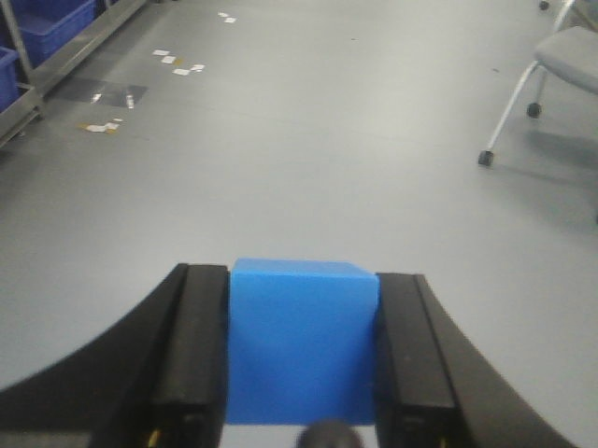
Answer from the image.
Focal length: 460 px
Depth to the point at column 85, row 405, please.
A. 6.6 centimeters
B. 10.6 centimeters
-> A. 6.6 centimeters
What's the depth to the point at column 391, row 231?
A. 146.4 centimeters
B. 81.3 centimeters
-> A. 146.4 centimeters
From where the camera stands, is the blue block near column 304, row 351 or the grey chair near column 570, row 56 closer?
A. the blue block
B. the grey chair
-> A. the blue block
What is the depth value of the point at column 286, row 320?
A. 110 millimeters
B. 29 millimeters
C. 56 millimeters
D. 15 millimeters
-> A. 110 millimeters
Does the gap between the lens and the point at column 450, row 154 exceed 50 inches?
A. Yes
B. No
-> A. Yes
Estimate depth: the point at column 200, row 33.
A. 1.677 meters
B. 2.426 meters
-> B. 2.426 meters
